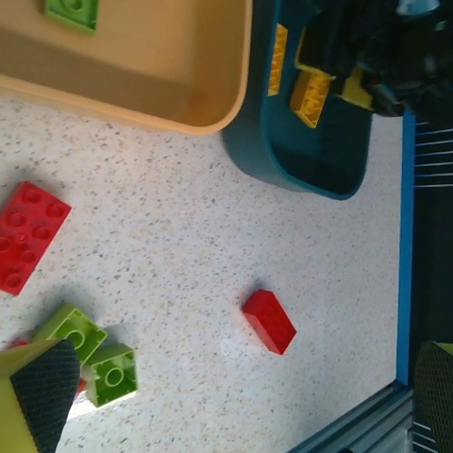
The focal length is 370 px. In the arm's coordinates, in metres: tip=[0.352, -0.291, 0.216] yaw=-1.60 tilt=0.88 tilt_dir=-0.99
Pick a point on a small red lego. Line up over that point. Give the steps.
Small red lego: at (3, 261)
Where the gripper would land: (29, 274)
Gap right in the picture ≈ -0.018 m
Gap up in the picture ≈ 0.010 m
Picture right, in the arm's axes = (cos(yaw), sin(yaw)) = (cos(-1.60), sin(-1.60)) = (-0.029, -1.000)
Picture up, in the arm's axes = (-sin(yaw), cos(yaw)) = (1.000, -0.029)
Move = gap right × picture right + gap up × picture up = -0.018 × (-0.029, -1.000) + 0.010 × (1.000, -0.029) = (0.011, 0.018) m
Goal = tip + move = (0.352, -0.291) + (0.011, 0.018) = (0.363, -0.273) m
Distance to move = √(0.011² + 0.018²) = 0.021 m
Lined up before moving (within 0.02 m)? 0.021 ≥ 0.02, so no
